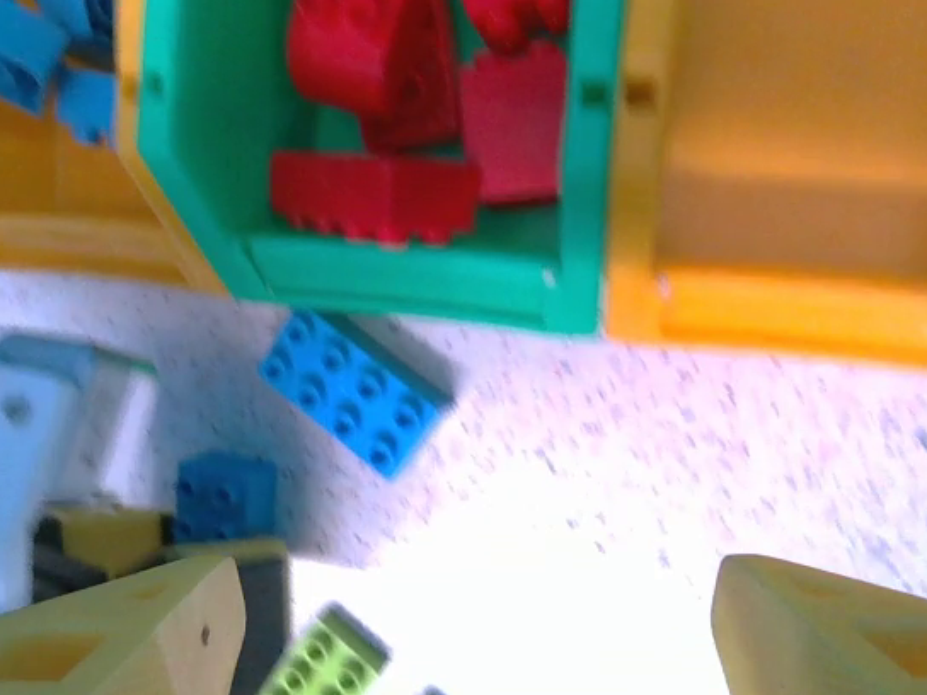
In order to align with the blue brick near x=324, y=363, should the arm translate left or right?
Left
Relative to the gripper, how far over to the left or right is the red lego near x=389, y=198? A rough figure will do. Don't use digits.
Left two centimetres
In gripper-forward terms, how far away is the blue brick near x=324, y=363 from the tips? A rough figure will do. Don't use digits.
Thirteen centimetres
